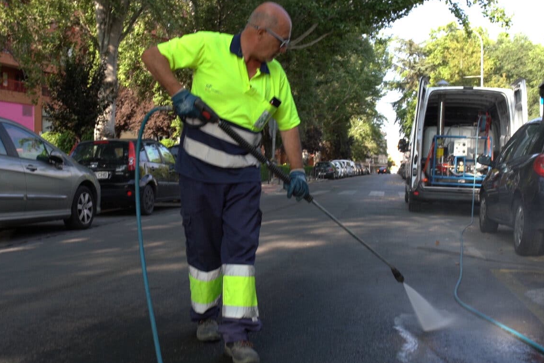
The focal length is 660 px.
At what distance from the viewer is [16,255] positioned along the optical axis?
7.18 metres

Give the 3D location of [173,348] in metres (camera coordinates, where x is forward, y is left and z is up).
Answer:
(3.67, 0.55, -0.93)

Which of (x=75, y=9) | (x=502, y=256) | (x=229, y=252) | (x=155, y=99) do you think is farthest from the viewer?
(x=155, y=99)

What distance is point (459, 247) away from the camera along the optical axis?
26.6 ft

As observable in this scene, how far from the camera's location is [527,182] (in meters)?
7.39

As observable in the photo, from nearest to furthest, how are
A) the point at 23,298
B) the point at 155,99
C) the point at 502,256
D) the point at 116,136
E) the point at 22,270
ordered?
the point at 23,298 < the point at 22,270 < the point at 502,256 < the point at 155,99 < the point at 116,136

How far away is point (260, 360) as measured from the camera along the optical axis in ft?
11.4

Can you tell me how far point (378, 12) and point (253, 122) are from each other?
19.5 meters

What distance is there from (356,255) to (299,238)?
1563 mm

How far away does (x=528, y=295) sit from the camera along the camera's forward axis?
529cm

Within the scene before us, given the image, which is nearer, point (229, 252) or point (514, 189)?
point (229, 252)

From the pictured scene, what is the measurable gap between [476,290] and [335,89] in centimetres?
3782

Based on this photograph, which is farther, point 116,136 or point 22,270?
point 116,136

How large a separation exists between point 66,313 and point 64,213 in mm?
4921

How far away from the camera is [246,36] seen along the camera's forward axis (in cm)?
351

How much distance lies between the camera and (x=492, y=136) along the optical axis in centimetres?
1451

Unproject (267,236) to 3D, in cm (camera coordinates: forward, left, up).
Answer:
(883, 6, -74)

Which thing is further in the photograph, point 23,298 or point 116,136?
point 116,136

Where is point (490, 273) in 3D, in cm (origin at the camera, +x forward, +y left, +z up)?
(633, -210, -88)

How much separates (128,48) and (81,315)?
75.3 feet

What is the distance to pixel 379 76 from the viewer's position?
4548 cm

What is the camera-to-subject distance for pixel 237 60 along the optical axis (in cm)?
351

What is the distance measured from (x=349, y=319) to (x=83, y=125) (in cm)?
1340
